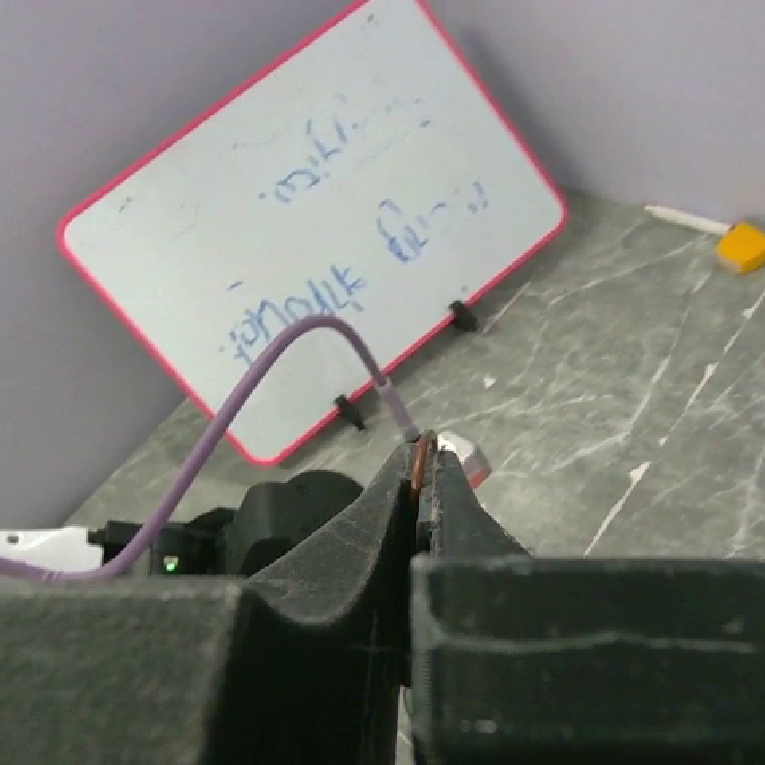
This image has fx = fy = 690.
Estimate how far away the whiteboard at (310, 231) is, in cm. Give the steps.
Actual size ≈ 41.4 cm
Opposite edges: (150, 348), (490, 100)
Size in pixels = √((490 - 150)² + (348 - 100)²) = 421 px
Depth = focal length · actual size / size in pixels = 690 · 41.4 / 421 = 67.9 cm
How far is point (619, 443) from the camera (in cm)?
60.3
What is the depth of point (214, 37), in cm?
71.5
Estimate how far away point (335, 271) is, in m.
0.683
